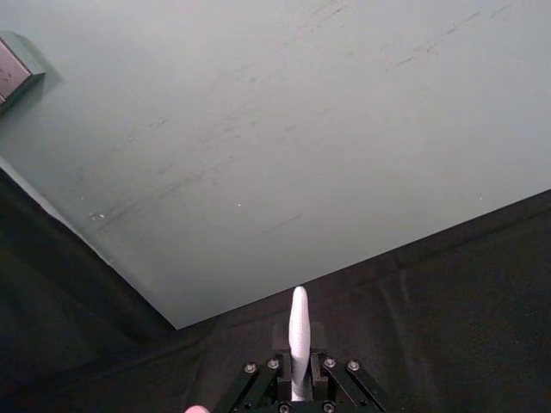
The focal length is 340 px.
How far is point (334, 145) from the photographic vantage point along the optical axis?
676mm

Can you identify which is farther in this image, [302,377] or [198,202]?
[198,202]

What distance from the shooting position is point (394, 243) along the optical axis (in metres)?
0.774

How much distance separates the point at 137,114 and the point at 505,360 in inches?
27.58

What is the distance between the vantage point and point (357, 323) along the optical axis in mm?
364

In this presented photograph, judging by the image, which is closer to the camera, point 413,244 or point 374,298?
point 374,298

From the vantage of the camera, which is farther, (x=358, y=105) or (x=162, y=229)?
(x=162, y=229)

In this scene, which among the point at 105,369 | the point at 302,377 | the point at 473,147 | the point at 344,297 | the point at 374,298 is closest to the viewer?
the point at 302,377

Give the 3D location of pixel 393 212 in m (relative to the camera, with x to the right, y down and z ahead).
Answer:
(0.256, 0.011, 0.734)

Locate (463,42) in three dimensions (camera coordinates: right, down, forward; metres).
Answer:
(0.317, -0.276, 0.563)

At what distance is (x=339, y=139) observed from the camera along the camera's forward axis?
2.193ft

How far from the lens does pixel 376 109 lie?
633 mm

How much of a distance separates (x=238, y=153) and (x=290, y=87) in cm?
17.1

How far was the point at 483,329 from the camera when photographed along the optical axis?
28.6 centimetres

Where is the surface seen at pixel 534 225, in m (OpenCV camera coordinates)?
(0.259, 0.019, 0.335)

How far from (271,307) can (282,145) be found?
1.135 ft

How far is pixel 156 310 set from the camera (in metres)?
0.953

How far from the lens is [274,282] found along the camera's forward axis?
86.7cm

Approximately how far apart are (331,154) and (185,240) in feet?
1.352

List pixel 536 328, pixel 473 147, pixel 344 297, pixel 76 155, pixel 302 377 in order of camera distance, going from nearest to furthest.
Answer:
pixel 302 377 < pixel 536 328 < pixel 344 297 < pixel 473 147 < pixel 76 155

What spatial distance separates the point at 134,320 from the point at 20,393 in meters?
0.266

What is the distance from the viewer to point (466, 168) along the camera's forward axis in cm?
66.8

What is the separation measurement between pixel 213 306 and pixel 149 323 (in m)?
0.179
